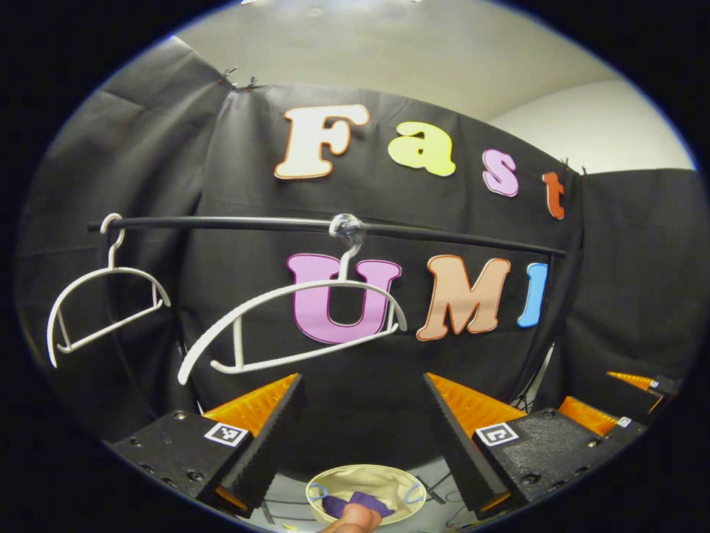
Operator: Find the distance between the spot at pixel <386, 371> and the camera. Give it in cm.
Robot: 40.9 cm.
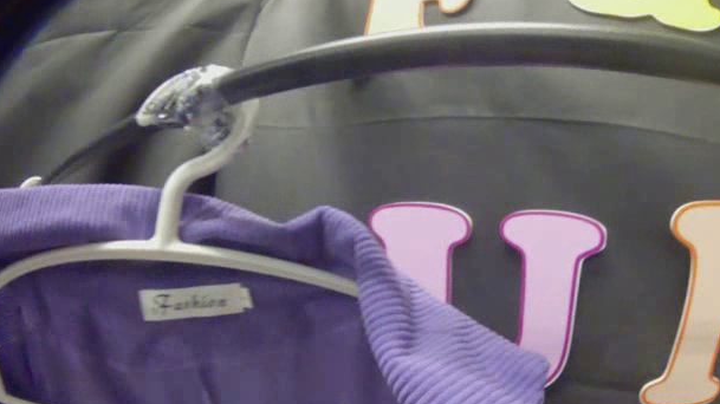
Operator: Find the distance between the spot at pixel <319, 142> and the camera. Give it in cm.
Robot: 62.3 cm.
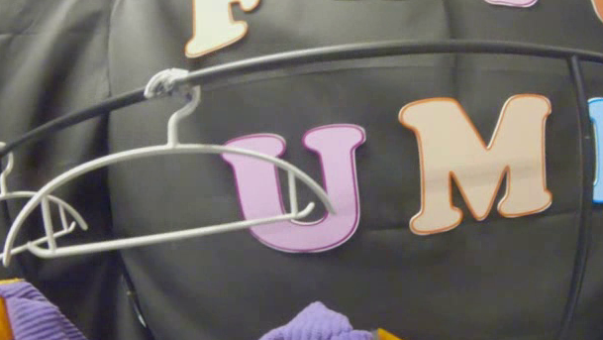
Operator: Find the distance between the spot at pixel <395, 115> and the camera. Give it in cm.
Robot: 60.7 cm.
